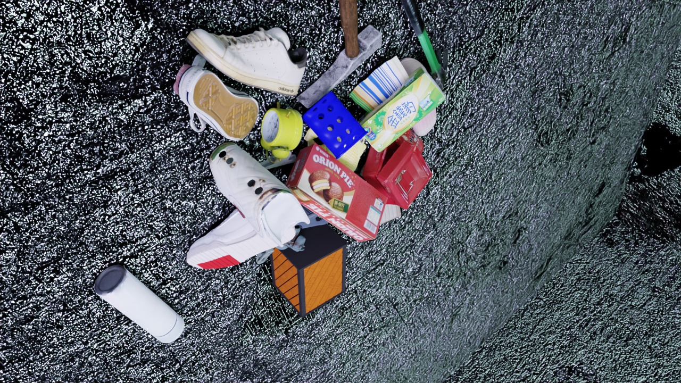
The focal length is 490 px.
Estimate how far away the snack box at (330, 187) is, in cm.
108.3
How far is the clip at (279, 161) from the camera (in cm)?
105.1
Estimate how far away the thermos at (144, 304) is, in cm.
99.2
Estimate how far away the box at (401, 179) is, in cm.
123.5
